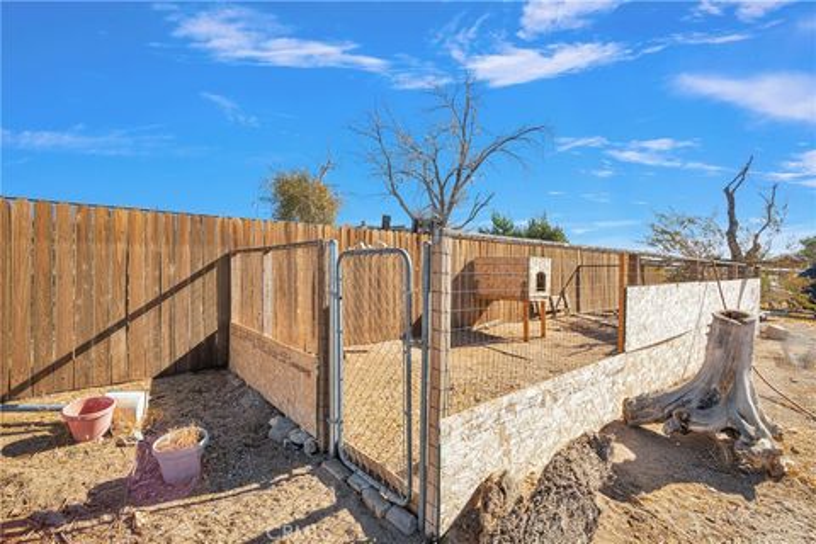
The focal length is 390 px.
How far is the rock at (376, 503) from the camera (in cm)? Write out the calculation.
Edge pixels: (362, 490), (386, 513)
Physical size ≈ 22.4 cm
Size in pixels = √((386 − 362)² + (513 − 490)²) = 33 px
Distance from the camera = focal length × physical size / size in pixels = 390 × 22.4 / 33 = 264.7 cm
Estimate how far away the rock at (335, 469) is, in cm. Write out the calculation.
Edge pixels: (324, 460), (347, 479)
Physical size ≈ 23.7 cm
Size in pixels = √((347 − 324)² + (479 − 460)²) = 30 px
Distance from the camera = focal length × physical size / size in pixels = 390 × 23.7 / 30 = 308.1 cm
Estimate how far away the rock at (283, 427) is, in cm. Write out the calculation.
Edge pixels: (287, 418), (270, 439)
Physical size ≈ 25.3 cm
Size in pixels = √((287 − 270)² + (439 − 418)²) = 27 px
Distance from the camera = focal length × physical size / size in pixels = 390 × 25.3 / 27 = 365.4 cm
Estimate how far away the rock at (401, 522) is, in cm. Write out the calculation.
Edge pixels: (387, 510), (416, 530)
Physical size ≈ 22.3 cm
Size in pixels = √((416 − 387)² + (530 − 510)²) = 35 px
Distance from the camera = focal length × physical size / size in pixels = 390 × 22.3 / 35 = 248.5 cm
